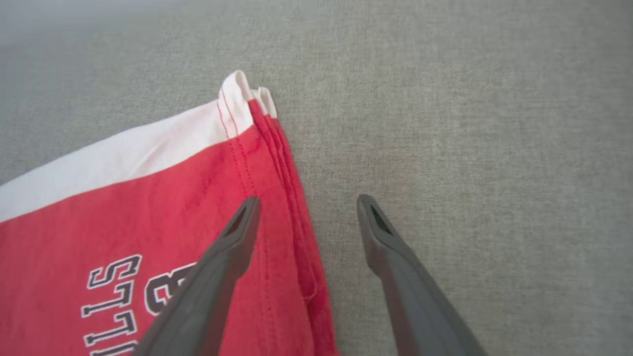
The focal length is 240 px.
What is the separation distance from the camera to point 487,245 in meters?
0.099

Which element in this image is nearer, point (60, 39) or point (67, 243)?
point (67, 243)

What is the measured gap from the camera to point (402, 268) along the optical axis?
0.239 feet

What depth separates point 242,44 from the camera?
0.153 meters

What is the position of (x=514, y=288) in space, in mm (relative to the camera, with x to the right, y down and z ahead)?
(79, 37, 94)

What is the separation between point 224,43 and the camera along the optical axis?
157 millimetres

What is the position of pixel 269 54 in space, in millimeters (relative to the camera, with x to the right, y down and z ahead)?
(-29, -87, 146)

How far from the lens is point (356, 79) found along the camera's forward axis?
0.129 metres

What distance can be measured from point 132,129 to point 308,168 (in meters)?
0.119

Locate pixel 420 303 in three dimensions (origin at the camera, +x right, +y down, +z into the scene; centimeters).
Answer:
(2.7, 2.8, 6.2)

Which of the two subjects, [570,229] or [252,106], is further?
[252,106]

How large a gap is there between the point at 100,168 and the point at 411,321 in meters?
0.180

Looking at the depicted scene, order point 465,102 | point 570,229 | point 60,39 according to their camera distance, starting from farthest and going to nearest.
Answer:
point 60,39 → point 465,102 → point 570,229

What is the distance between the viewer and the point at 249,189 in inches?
4.73

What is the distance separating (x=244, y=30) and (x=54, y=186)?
15.6 centimetres

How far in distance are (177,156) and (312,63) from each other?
9.3 centimetres

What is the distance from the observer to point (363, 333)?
102 millimetres

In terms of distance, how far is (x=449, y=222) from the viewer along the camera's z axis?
104 millimetres

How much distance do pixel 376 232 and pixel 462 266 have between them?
0.143 ft

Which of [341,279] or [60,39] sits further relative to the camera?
[60,39]

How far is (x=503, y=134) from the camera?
10.8 centimetres

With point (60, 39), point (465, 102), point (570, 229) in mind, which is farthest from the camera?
point (60, 39)

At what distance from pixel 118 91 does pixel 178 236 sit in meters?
0.123
